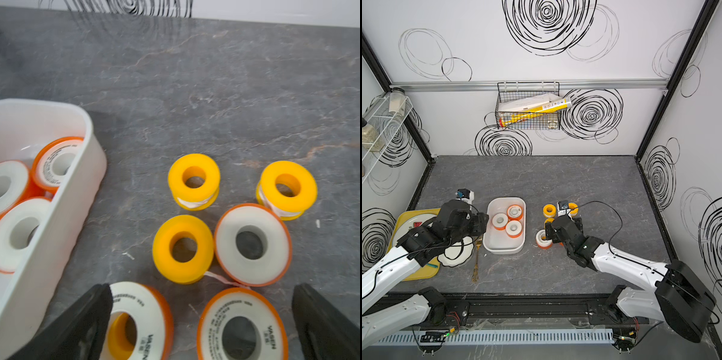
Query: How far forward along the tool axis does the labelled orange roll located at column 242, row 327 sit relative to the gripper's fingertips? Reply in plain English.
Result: Approximately 0.045 meters.
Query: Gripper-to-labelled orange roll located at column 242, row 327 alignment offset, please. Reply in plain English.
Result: 0.036 meters right and 0.105 meters down.
